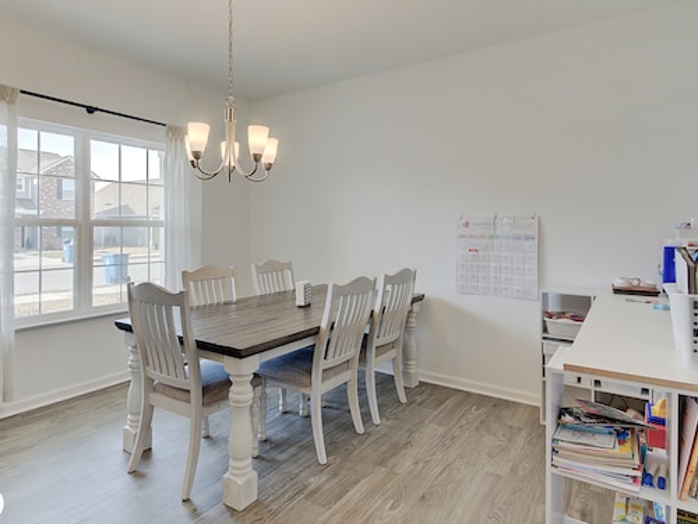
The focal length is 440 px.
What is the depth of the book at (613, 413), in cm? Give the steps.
Edges: (569, 407), (649, 426)
Real span ≈ 25.3 cm
Span in pixels = sqrt((649 - 569)^2 + (426 - 407)^2) = 82 px
Distance from the camera = focal length * real span / span in pixels = 440 * 25.3 / 82 = 135.8 cm
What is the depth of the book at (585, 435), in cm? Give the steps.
Edges: (555, 431), (616, 440)
Real span ≈ 18.2 cm
Span in pixels = sqrt((616 - 555)^2 + (440 - 431)^2) = 62 px
Distance from the camera = focal length * real span / span in pixels = 440 * 18.2 / 62 = 129.2 cm
